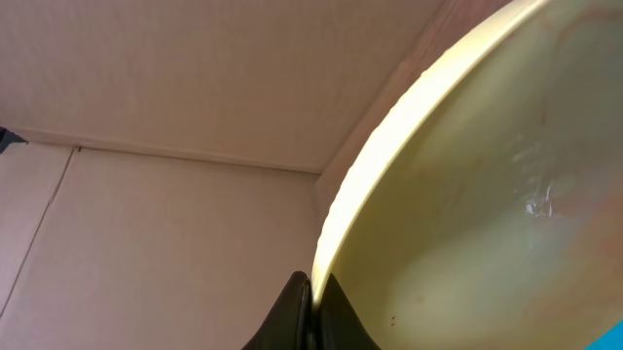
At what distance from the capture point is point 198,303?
0.729m

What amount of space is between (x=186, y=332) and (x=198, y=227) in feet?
0.826

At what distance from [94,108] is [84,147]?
0.683 feet

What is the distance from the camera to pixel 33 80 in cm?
59.3

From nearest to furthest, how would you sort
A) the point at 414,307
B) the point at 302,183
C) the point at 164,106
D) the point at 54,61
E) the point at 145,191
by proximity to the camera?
1. the point at 414,307
2. the point at 54,61
3. the point at 164,106
4. the point at 145,191
5. the point at 302,183

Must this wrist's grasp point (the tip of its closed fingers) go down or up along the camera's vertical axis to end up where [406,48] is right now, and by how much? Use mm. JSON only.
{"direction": "up", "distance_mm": 267}

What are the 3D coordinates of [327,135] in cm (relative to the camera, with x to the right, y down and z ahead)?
(3.6, -10.2, 79.7)

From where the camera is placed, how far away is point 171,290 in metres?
0.726

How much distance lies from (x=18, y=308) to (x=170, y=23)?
62.8 cm

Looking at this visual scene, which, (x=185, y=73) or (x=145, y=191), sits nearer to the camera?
(x=185, y=73)

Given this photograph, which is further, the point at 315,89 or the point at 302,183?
the point at 302,183

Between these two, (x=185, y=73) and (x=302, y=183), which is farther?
(x=302, y=183)

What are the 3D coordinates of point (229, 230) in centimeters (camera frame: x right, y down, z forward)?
(-22.4, 14.7, 84.7)

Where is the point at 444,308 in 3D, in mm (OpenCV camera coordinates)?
(57, 58, 137)

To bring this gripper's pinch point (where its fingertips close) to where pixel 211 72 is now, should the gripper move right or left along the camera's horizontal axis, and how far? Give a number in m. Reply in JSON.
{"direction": "left", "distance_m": 0.192}

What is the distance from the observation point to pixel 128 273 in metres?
0.712

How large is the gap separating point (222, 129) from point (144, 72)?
210 mm

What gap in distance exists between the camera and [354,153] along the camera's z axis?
29.80 inches

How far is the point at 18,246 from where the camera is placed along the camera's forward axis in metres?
0.668

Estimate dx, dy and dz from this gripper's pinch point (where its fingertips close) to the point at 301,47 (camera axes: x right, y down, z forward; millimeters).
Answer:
(-20, -264, 467)

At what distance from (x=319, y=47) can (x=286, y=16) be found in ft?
0.272

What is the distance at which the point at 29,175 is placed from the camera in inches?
29.39

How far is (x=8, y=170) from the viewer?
2.419 ft

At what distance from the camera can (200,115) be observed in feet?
2.313

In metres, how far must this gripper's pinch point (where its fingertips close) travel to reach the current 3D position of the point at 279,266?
0.778

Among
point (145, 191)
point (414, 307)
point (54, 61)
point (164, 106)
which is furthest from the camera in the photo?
point (145, 191)

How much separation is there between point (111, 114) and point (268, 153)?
0.369 meters
